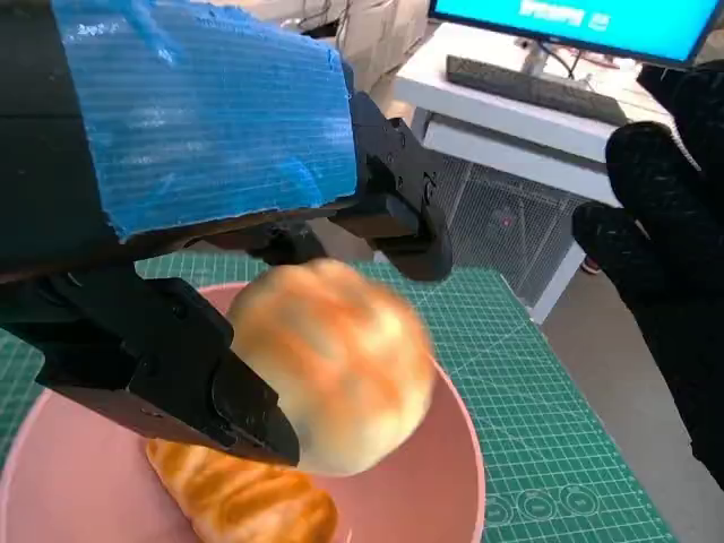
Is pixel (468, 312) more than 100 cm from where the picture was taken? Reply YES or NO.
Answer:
NO
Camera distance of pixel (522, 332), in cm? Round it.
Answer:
44 cm
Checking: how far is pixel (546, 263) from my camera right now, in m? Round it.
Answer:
1.19 m
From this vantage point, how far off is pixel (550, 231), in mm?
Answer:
1142 mm
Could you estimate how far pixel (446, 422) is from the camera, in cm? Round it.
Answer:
24 cm
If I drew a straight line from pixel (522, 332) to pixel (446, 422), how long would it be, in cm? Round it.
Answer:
23 cm
